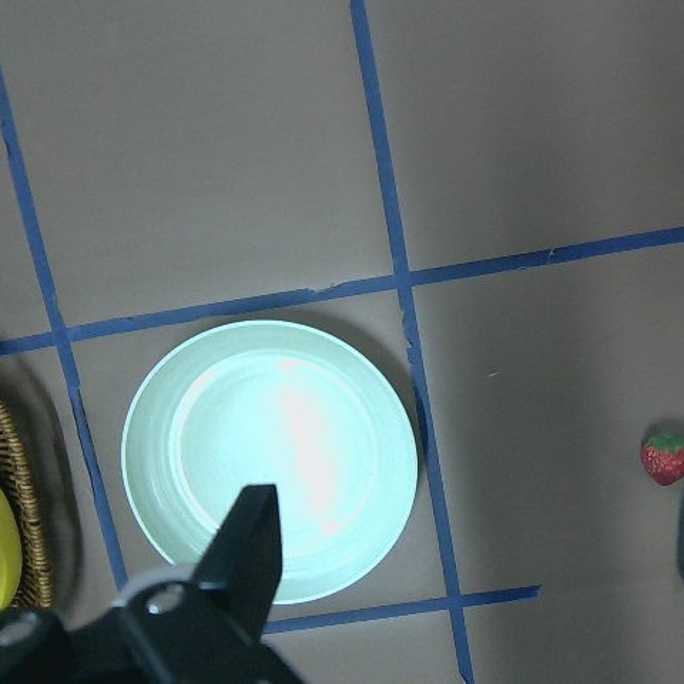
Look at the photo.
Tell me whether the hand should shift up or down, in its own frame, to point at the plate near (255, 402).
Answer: down
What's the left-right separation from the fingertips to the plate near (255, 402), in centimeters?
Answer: 13.7 centimeters to the left
